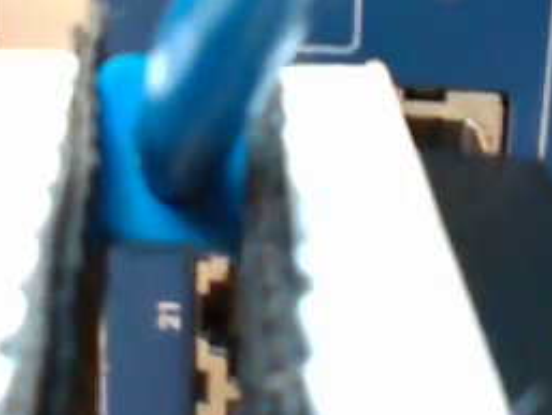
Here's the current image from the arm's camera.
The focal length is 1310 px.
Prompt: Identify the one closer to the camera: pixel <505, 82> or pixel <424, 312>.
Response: Closer: pixel <424, 312>

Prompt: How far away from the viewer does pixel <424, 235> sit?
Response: Pixel <424, 235> sits about 84 mm away.

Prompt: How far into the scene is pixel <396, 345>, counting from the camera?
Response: 73 mm from the camera.

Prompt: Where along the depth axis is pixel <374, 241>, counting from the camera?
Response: Roughly 82 mm from the viewpoint.

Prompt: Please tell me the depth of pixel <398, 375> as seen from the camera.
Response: I'd say 71 mm.

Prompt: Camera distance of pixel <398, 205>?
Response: The camera is 87 mm from pixel <398, 205>.

